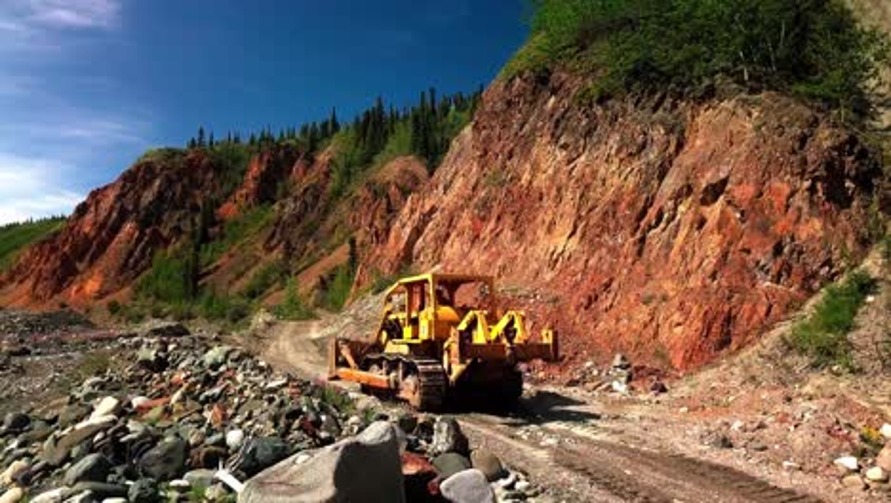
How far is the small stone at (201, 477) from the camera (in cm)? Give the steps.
Opposite edges: (182, 478), (214, 477)
True span ≈ 37.3 cm
Span in the image = √((214 − 182)² + (478 − 477)²) = 32 px
Focal length ≈ 770 px
Distance from the camera = focal length × true span ÷ span in the image = 770 × 37.3 ÷ 32 = 897.5 cm
